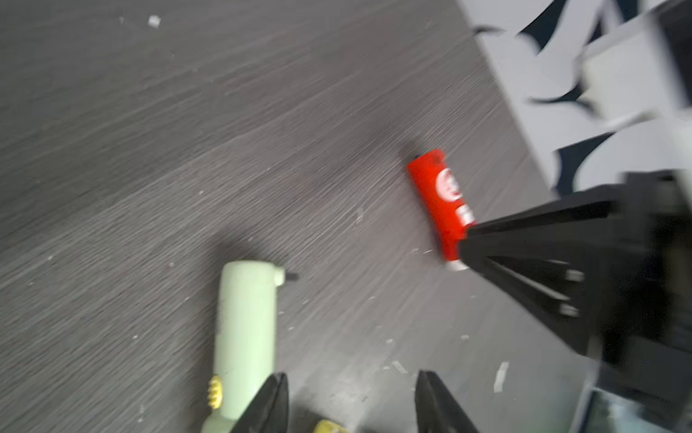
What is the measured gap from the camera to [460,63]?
1.366 feet

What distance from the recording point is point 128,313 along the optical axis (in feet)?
0.616

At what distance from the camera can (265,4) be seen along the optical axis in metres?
0.276

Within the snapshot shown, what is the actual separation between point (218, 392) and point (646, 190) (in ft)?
0.790

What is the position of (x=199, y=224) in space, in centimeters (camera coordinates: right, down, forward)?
(-10.4, 0.5, 21.7)

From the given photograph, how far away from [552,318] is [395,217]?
174mm

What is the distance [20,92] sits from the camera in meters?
0.181

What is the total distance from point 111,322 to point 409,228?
25.2 cm

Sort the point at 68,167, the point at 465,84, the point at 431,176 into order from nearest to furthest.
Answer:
the point at 68,167 < the point at 431,176 < the point at 465,84

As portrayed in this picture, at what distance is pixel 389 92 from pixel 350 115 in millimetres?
65

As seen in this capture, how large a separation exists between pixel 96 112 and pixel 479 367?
0.402 metres

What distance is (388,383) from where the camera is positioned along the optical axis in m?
0.272

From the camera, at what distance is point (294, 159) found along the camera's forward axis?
0.863 ft

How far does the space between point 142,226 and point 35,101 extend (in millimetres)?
89

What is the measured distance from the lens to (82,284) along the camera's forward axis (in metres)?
0.179

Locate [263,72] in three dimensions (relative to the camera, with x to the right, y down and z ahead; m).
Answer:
(-0.071, -0.116, 0.263)

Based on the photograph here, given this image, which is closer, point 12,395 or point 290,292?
point 12,395

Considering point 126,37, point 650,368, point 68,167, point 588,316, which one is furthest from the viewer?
point 126,37

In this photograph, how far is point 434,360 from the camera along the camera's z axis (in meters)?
0.304

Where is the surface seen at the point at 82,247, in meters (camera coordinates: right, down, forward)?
(-0.157, 0.017, 0.182)

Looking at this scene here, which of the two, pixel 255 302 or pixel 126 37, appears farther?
pixel 126 37

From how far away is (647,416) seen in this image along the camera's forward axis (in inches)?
4.59

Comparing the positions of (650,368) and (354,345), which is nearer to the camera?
(650,368)
